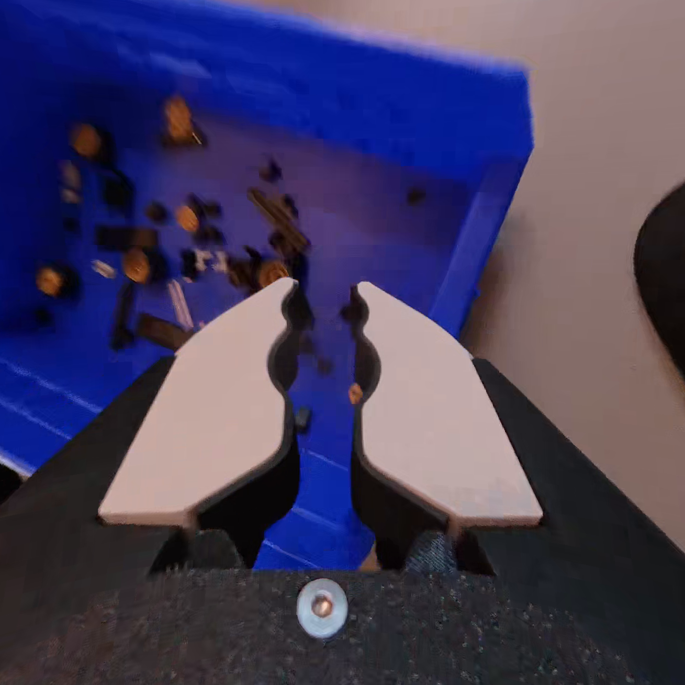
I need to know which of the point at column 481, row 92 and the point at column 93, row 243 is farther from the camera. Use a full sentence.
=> Checking the point at column 481, row 92 against the point at column 93, row 243, the farther from the camera turns out to be the point at column 93, row 243.
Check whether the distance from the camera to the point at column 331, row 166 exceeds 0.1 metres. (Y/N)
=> Y
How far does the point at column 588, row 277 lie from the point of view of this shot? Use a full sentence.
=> Along the camera's viewing axis, the point at column 588, row 277 is 0.219 metres out.
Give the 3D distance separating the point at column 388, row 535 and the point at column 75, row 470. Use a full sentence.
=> The Euclidean distance from the point at column 388, row 535 to the point at column 75, row 470 measures 0.053 metres.
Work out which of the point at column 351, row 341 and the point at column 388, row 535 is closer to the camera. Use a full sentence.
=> From the camera's viewpoint, the closer of the point at column 351, row 341 and the point at column 388, row 535 is the point at column 388, row 535.
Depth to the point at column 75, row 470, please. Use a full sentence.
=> The point at column 75, row 470 lies at roughly 0.069 metres from the camera.
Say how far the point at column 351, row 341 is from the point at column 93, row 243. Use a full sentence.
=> The real-world distance between the point at column 351, row 341 and the point at column 93, row 243 is approximately 0.194 metres.
